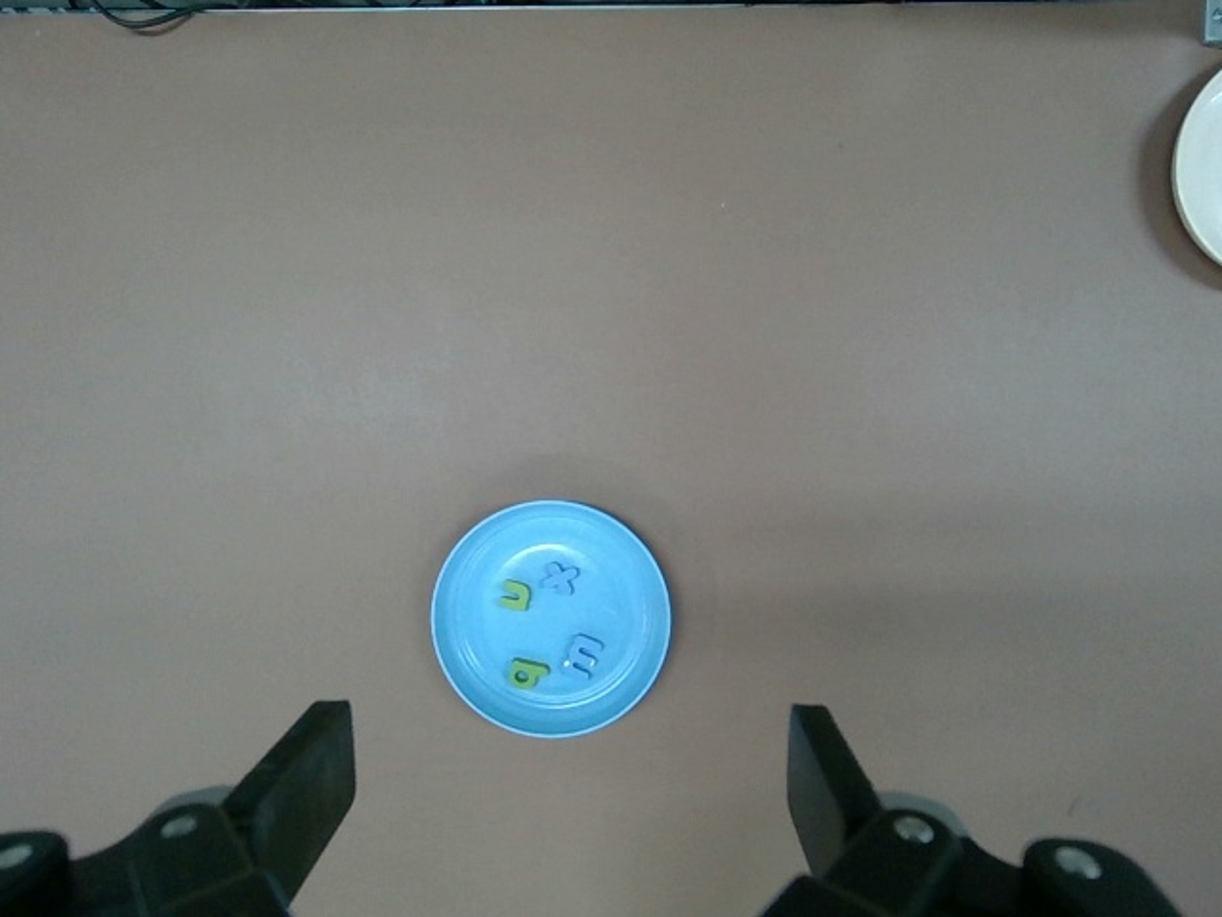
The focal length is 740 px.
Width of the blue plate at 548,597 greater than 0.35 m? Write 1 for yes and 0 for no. 0
